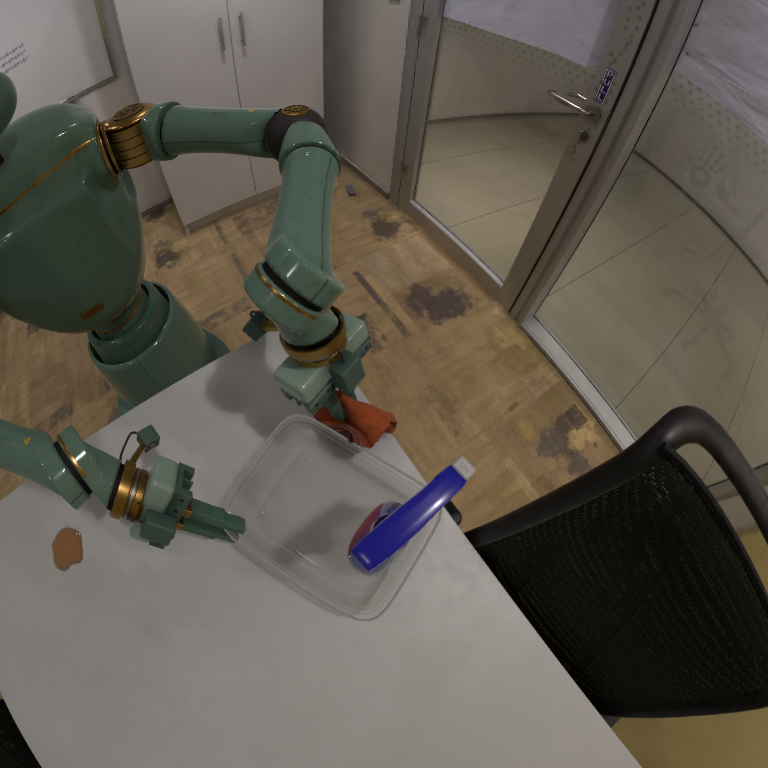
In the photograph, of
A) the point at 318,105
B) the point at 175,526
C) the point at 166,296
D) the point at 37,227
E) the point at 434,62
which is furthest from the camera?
the point at 318,105

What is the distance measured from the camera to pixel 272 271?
0.28 m

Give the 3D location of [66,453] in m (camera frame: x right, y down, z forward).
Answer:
(-0.318, 0.070, 0.265)

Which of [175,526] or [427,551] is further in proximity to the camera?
[427,551]

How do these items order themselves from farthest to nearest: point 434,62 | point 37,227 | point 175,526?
point 434,62, point 37,227, point 175,526

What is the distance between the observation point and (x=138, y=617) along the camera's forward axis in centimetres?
37.9

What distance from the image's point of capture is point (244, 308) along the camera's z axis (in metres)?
1.54

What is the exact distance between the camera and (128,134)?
384 millimetres

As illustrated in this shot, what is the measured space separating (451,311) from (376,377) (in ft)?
1.58

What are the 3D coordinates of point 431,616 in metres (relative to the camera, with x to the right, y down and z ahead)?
(0.065, 0.317, 0.427)

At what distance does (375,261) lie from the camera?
1.71 metres

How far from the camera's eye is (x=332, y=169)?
37.5 cm

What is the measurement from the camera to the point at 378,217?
1871 mm

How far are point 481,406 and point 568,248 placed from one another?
27.53 inches

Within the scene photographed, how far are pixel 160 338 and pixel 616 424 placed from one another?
174.1 centimetres

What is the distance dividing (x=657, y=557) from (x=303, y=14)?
2106mm

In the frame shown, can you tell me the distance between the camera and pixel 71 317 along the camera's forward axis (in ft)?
1.88

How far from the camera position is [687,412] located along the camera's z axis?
0.826 feet

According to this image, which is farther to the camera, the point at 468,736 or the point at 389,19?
the point at 389,19

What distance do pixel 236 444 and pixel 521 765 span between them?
2.250ft

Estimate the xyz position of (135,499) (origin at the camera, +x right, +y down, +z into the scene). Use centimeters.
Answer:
(-26.1, 12.1, 30.9)

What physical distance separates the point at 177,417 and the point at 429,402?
1.02 m

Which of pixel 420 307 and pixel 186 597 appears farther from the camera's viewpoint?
pixel 420 307
